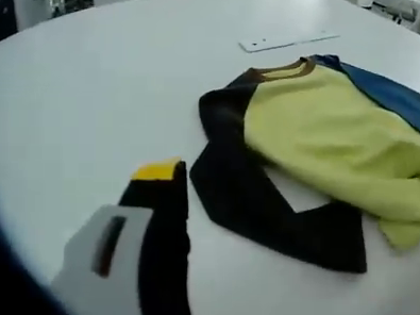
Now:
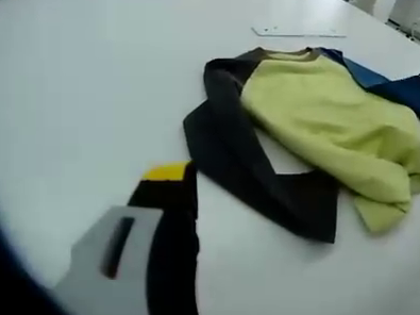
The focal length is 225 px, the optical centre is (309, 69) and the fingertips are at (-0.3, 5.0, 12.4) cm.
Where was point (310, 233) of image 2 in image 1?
[338, 265]
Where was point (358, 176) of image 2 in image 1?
[379, 199]
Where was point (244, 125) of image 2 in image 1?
[251, 165]
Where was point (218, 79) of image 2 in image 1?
[216, 116]
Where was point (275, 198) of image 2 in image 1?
[295, 236]
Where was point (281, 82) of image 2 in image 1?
[281, 106]
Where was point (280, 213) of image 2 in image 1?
[302, 250]
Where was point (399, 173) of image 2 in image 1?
[419, 190]
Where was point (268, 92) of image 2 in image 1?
[269, 120]
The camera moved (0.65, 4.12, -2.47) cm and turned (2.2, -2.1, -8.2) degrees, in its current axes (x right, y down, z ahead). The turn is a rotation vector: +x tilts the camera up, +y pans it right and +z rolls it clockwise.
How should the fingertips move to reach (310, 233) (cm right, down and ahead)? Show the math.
Same point in image 1: (338, 265)
Lens distortion: too large to triangulate
Depth by eye ~ 15.4 cm
Right of the camera ~ 0.1 cm
Down from the camera ~ 14.0 cm
Offset = (right, down, depth) - fingertips = (0.1, 14.0, 15.4) - (-0.3, 5.0, 12.4) = (0.4, 9.0, 3.0) cm
Is that point where the fingertips would close? no
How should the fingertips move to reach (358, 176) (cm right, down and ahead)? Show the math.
Same point in image 1: (379, 199)
Lens distortion: too large to triangulate
Depth by eye ~ 20.5 cm
Right of the camera ~ 5.0 cm
Down from the camera ~ 10.8 cm
Offset = (right, down, depth) - fingertips = (5.0, 10.8, 20.5) - (-0.3, 5.0, 12.4) = (5.3, 5.8, 8.1) cm
Is that point where the fingertips would close? no
